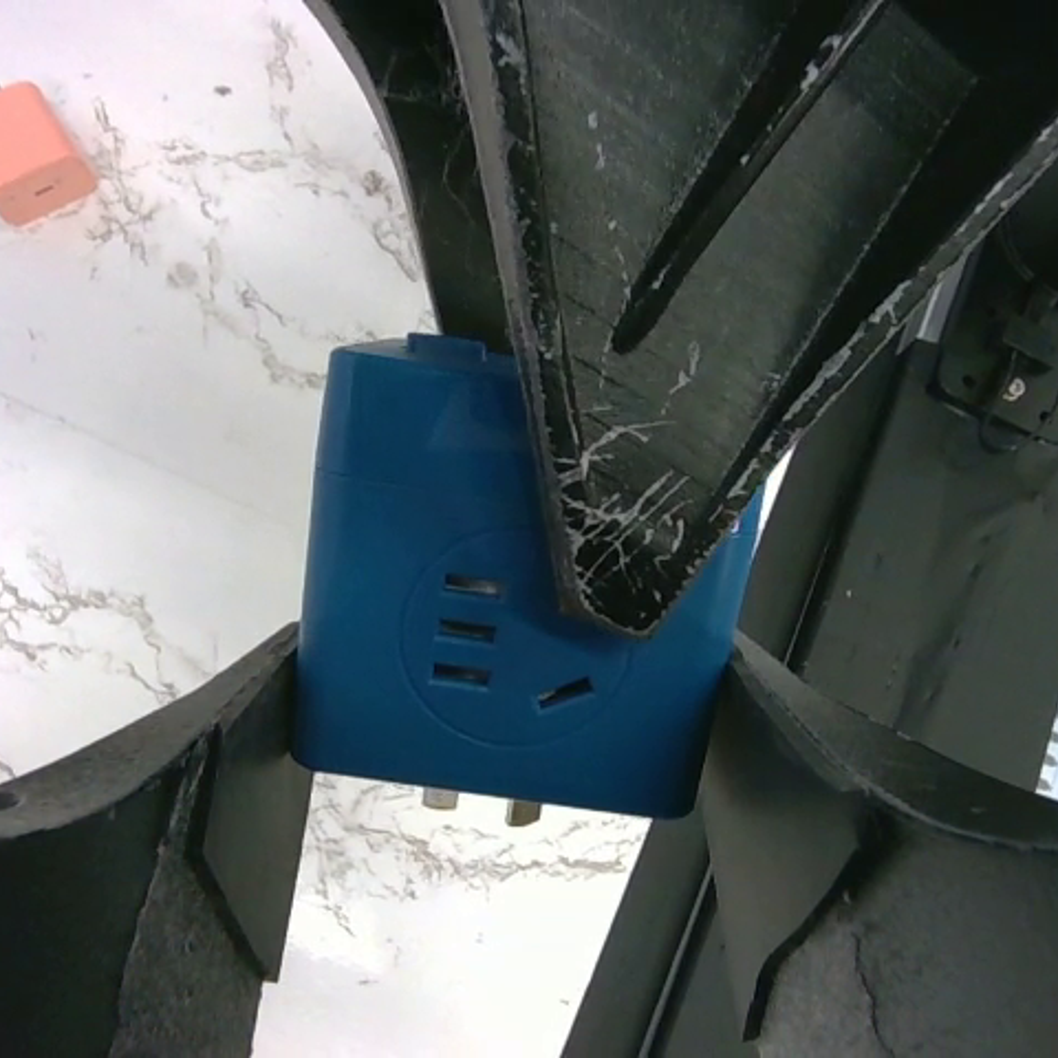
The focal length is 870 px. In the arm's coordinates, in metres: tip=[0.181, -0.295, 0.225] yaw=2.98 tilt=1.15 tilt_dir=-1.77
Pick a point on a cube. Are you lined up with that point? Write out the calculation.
Cube: pixel (461, 640)
Spot straight below the gripper: (507, 639)
Offset right in the image ≈ -0.008 m
Offset up in the image ≈ -0.004 m
Image right, in the arm's axes = (cos(yaw), sin(yaw)) = (cos(2.98), sin(2.98)) = (-0.987, 0.161)
Image up, in the arm's axes = (-sin(yaw), cos(yaw)) = (-0.161, -0.987)
Move = offset right · image right + offset up · image up = -0.008 · (-0.987, 0.161) + (-0.004) · (-0.161, -0.987) = (0.009, 0.003) m
New position = tip + move = (0.181, -0.295) + (0.009, 0.003) = (0.190, -0.292) m
Length of the move = √(0.009² + 0.003²) = 0.009 m
Lined up (within 0.02 m)? 0.009 < 0.02, so yes
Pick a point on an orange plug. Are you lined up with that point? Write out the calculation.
Orange plug: pixel (20, 150)
Spot straight below the gripper: (507, 639)
Offset right in the image ≈ -0.191 m
Offset up in the image ≈ 0.226 m
Image right, in the arm's axes = (cos(yaw), sin(yaw)) = (cos(2.98), sin(2.98)) = (-0.987, 0.161)
Image up, in the arm's axes = (-sin(yaw), cos(yaw)) = (-0.161, -0.987)
Move = offset right · image right + offset up · image up = -0.191 · (-0.987, 0.161) + 0.226 · (-0.161, -0.987) = (0.152, -0.254) m
New position = tip + move = (0.181, -0.295) + (0.152, -0.254) = (0.333, -0.549) m
Length of the move = √(0.152² + (-0.254)²) = 0.296 m
Lined up (within 0.02 m)? 0.296 ≥ 0.02, so no
